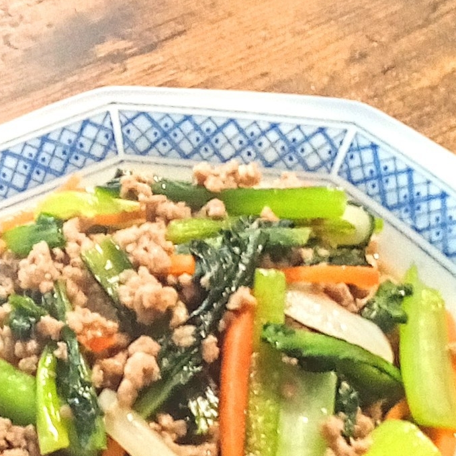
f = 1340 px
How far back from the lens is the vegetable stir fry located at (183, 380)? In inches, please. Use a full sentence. The camera sees the vegetable stir fry located at (183, 380) at a depth of 12.0 inches.
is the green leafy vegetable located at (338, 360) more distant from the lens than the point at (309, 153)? no
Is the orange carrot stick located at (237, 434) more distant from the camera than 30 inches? no
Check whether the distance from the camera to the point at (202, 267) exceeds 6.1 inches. yes
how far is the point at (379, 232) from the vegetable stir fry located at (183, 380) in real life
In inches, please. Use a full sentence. Measured point to point, the vegetable stir fry located at (183, 380) and the point at (379, 232) are 3.0 inches apart.
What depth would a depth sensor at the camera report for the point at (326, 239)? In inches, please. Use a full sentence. The picture puts the point at (326, 239) at a depth of 13.3 inches.
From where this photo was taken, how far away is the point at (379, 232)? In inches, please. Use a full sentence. The z-distance from the camera to the point at (379, 232) is 13.6 inches.
